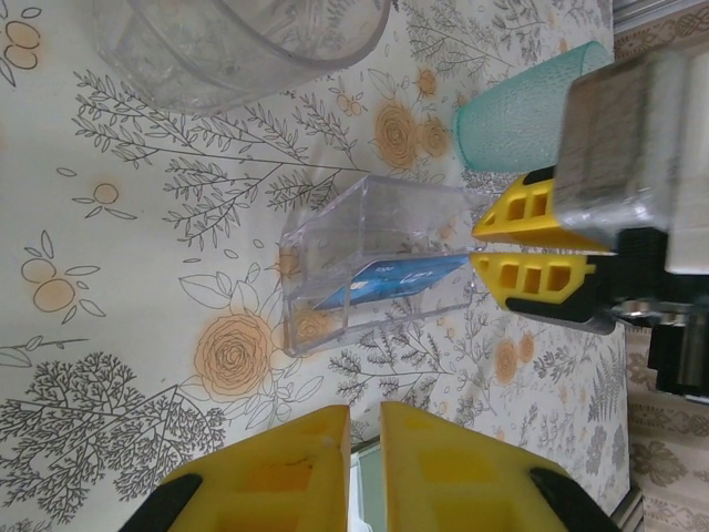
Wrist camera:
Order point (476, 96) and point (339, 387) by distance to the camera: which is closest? point (339, 387)
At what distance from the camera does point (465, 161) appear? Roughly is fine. roughly 0.33 metres
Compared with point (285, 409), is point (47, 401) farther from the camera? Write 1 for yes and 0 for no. 0
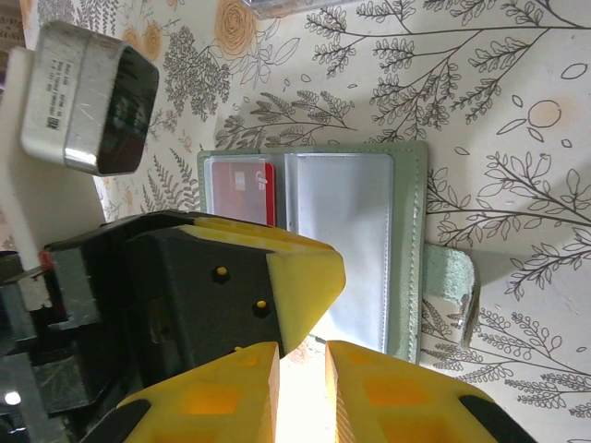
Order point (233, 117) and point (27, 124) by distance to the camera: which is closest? point (27, 124)
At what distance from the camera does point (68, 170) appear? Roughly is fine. roughly 0.13 metres
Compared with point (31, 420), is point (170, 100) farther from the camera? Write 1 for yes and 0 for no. 1
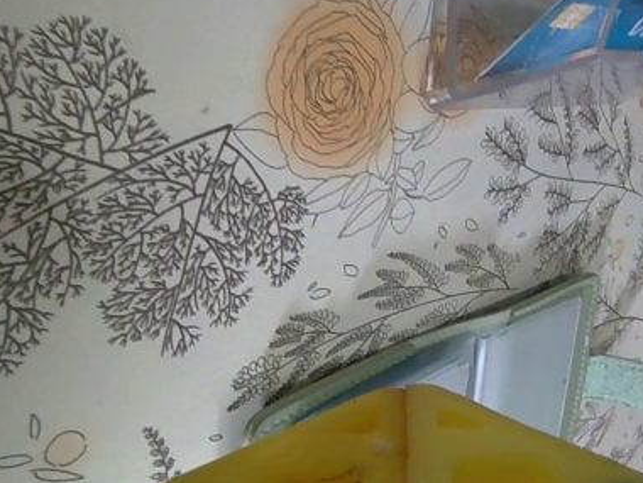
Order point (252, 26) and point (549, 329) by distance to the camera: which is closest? point (252, 26)
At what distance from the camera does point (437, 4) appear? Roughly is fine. roughly 0.16 metres
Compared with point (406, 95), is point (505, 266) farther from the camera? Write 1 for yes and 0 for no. 1
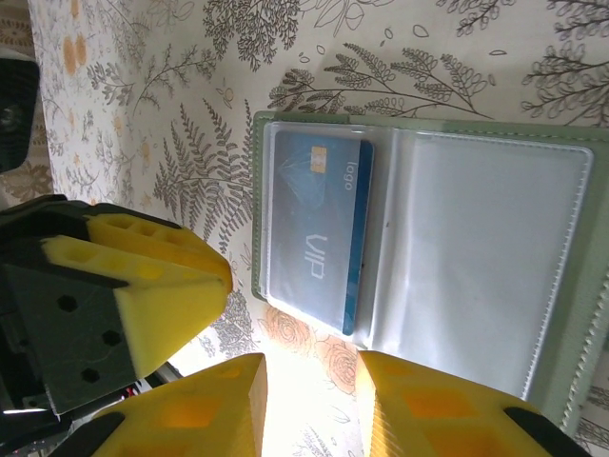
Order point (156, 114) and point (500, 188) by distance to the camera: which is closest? point (500, 188)
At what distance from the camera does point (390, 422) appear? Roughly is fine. roughly 0.06 metres
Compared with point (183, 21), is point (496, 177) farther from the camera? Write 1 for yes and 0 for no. 0
